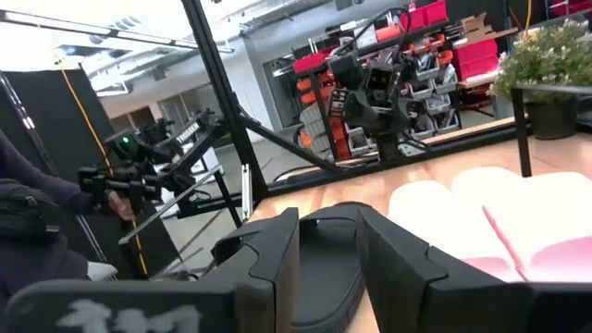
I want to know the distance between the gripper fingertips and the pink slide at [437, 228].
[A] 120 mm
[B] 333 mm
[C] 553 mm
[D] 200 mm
D
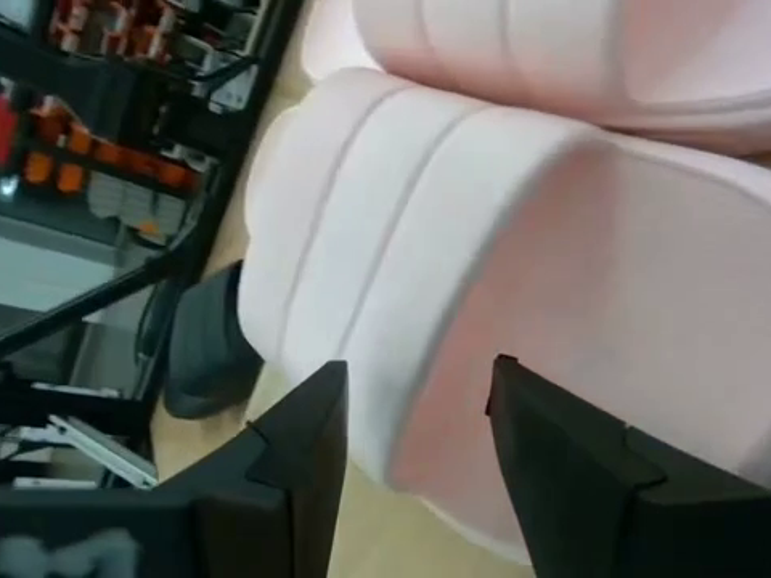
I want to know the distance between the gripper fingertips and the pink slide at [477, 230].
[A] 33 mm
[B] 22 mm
A
